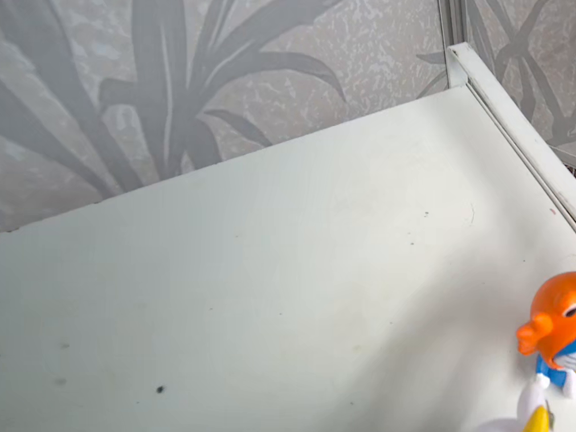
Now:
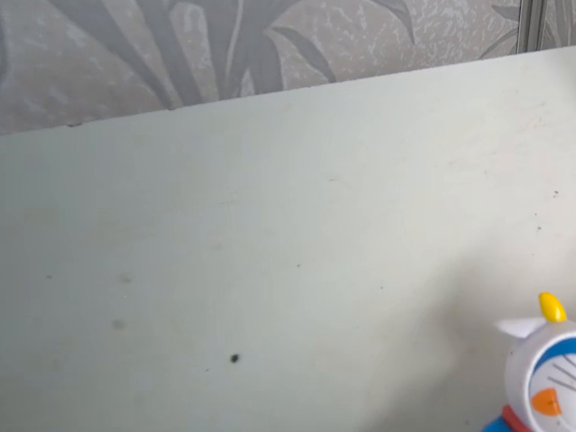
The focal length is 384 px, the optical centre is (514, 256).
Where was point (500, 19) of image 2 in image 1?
[427, 65]
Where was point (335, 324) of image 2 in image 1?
[243, 348]
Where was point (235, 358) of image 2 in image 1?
[160, 389]
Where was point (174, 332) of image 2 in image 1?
[108, 379]
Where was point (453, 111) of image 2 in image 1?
[340, 162]
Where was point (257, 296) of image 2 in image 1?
[177, 338]
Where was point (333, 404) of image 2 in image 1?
[242, 410]
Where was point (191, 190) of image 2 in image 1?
[117, 265]
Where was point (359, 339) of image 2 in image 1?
[263, 357]
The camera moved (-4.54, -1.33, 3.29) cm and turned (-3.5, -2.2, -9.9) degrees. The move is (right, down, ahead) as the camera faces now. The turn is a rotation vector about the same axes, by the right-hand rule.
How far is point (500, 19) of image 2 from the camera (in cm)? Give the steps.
Same point in image 1: (427, 65)
Lens distortion: small, but non-square pixels can throw off triangulation
Estimated depth ≈ 62.5 cm
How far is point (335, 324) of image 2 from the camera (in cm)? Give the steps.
Same point in image 1: (243, 348)
Lens distortion: small
Without the rotation = (243, 348) rotated by (3.5, 2.2, 9.9) degrees = (257, 277)
Shift in x = 257 − 335 = -78 px
Pixels from centre = 257 − 514 = -257 px
Depth = (focal length × move right − pixels from centre × move ahead) ÷ shift = (384 × (-4.54) − (-257) × 3.29) ÷ (-78) = (-1743.36 − (-845.53)) ÷ (-78) = -897.83 ÷ (-78) = 11.5 cm
